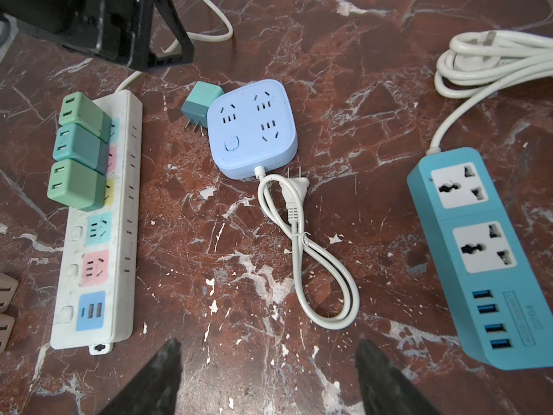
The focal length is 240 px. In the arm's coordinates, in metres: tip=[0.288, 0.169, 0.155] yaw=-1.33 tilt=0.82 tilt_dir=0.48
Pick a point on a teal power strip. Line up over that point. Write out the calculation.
Teal power strip: pixel (478, 249)
Where the gripper would land: (300, 320)
Gap right in the picture ≈ 0.145 m
Gap up in the picture ≈ 0.051 m
Picture right, in the arm's axes = (cos(yaw), sin(yaw)) = (cos(-1.33), sin(-1.33)) = (0.238, -0.971)
Picture up, in the arm's axes = (-sin(yaw), cos(yaw)) = (0.971, 0.238)
Move = gap right × picture right + gap up × picture up = 0.145 × (0.238, -0.971) + 0.051 × (0.971, 0.238) = (0.084, -0.129) m
Goal = tip + move = (0.288, 0.169) + (0.084, -0.129) = (0.372, 0.040) m
Length of the move = √(0.084² + (-0.129)²) = 0.154 m
Lined up before the move (within 0.02 m)? 0.154 ≥ 0.02, so no
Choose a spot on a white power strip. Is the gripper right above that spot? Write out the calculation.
White power strip: pixel (100, 234)
Where the gripper would land: (300, 320)
Gap right in the picture ≈ -0.221 m
Gap up in the picture ≈ 0.085 m
Picture right, in the arm's axes = (cos(yaw), sin(yaw)) = (cos(-1.33), sin(-1.33)) = (0.238, -0.971)
Picture up, in the arm's axes = (-sin(yaw), cos(yaw)) = (0.971, 0.238)
Move = gap right × picture right + gap up × picture up = -0.221 × (0.238, -0.971) + 0.085 × (0.971, 0.238) = (0.030, 0.235) m
Goal = tip + move = (0.288, 0.169) + (0.030, 0.235) = (0.318, 0.404) m
Length of the move = √(0.030² + 0.235²) = 0.237 m
Lined up (within 0.02 m)? 0.237 ≥ 0.02, so no
